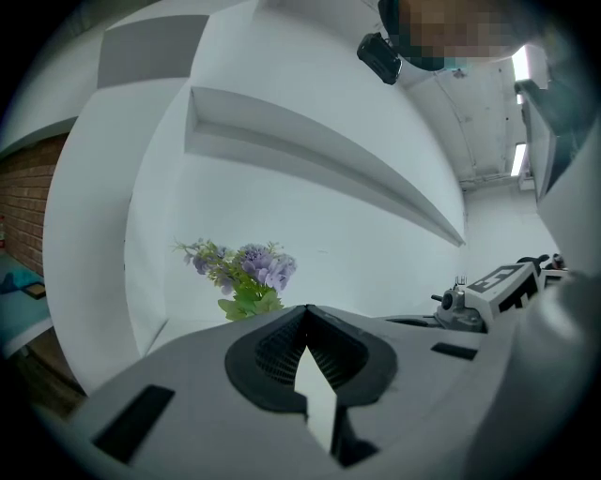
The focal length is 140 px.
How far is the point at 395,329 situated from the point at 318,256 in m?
0.511

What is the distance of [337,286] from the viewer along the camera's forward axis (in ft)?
2.033

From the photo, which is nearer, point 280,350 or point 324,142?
point 280,350

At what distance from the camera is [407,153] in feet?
1.604

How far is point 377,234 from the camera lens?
740 mm

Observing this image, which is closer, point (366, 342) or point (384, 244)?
point (366, 342)

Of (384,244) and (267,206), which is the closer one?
(267,206)

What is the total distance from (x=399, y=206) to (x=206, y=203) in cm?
109.1

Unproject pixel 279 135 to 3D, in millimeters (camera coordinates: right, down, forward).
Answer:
(-85, -396, 466)

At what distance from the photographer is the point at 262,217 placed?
1.558 feet

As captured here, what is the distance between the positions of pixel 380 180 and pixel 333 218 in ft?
1.321

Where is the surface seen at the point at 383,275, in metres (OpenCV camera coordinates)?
(0.498, 0.221, 0.779)

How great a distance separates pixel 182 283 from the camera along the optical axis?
14.17 inches

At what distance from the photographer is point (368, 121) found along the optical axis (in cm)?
37.5

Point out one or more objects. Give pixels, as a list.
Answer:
- flowers (245, 271)

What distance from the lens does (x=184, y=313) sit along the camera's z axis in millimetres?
356

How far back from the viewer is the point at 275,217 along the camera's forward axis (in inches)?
19.47

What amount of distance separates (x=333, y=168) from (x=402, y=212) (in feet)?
2.111
